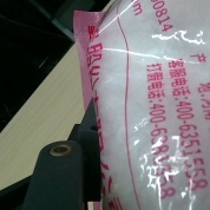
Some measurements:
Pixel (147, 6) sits 0.1 m from the camera.
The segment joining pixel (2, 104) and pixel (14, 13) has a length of 0.7 m.
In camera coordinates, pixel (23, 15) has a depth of 1.5 m.
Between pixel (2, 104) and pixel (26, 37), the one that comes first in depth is pixel (26, 37).
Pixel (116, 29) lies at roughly 0.1 m from the camera.
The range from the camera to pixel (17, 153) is 0.4 m.
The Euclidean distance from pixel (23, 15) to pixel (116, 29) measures 1.6 m.
